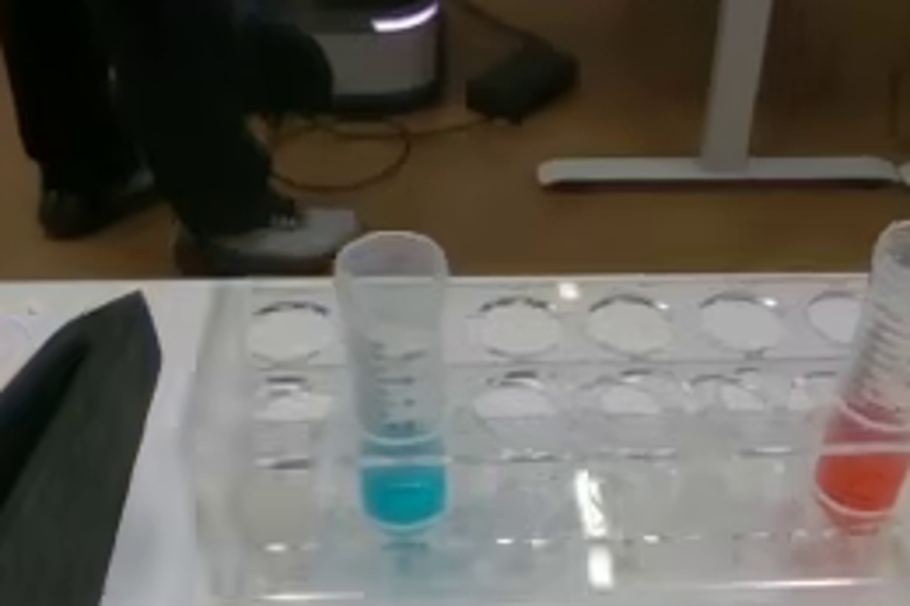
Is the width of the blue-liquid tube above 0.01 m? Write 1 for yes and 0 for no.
1
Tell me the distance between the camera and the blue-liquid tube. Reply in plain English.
Measured from the camera, the blue-liquid tube is 0.310 m away.
